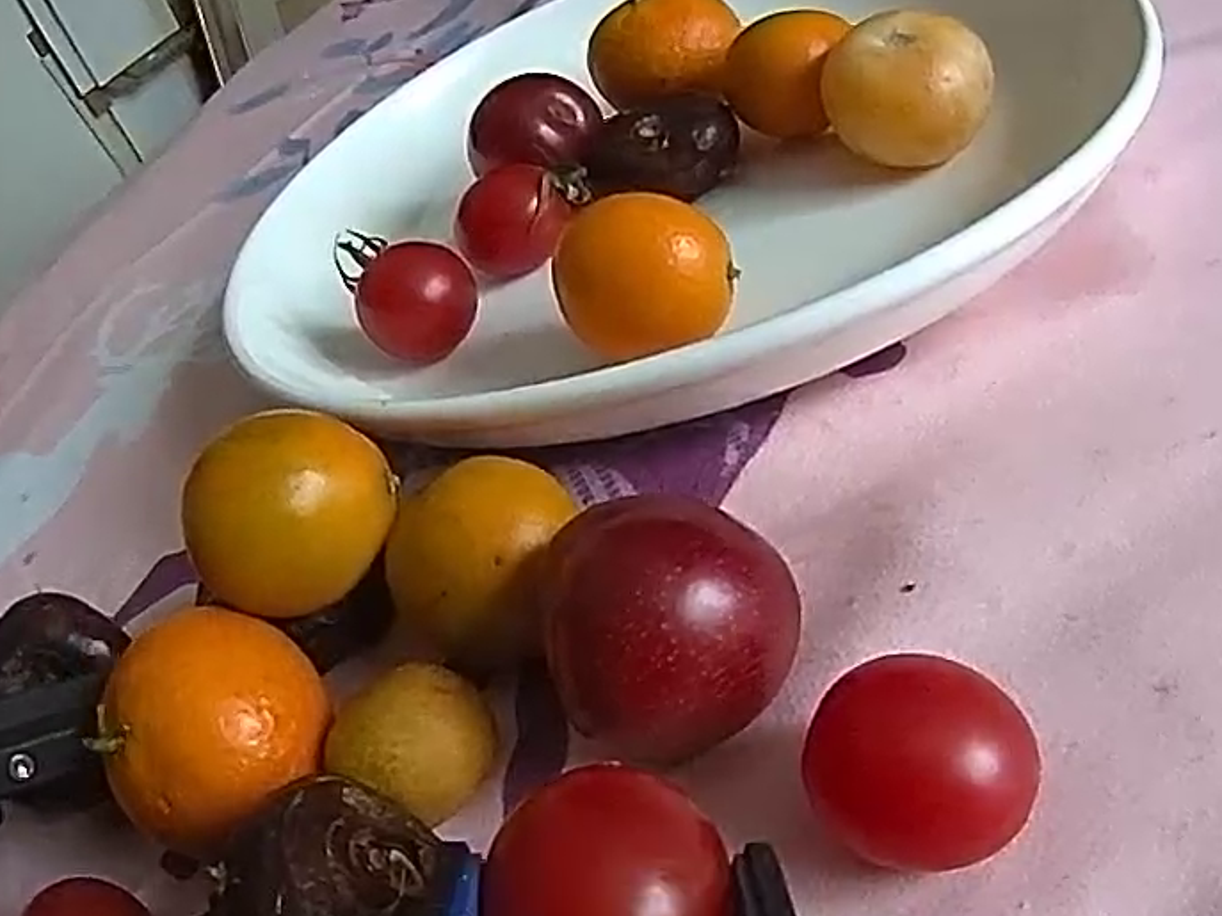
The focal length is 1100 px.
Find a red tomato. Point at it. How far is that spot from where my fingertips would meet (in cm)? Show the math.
Where the fingertips would meet: at (618, 902), depth ≈ 12.9 cm
Red tomato: at (612, 902), depth ≈ 10.8 cm
Forward = object depth − fingertip depth = 10.8 − 12.9 = -2.1 cm
Right of the fingertips ≈ -0.1 cm
Down from the fingertips ≈ -0.6 cm
Total distance = √(forward² + right² + down²) = √((-2.1)² + (-0.1)² + (-0.6)²) = 2.2 cm
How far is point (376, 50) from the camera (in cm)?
54.0
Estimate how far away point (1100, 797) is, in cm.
14.0
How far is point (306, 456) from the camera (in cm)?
17.9
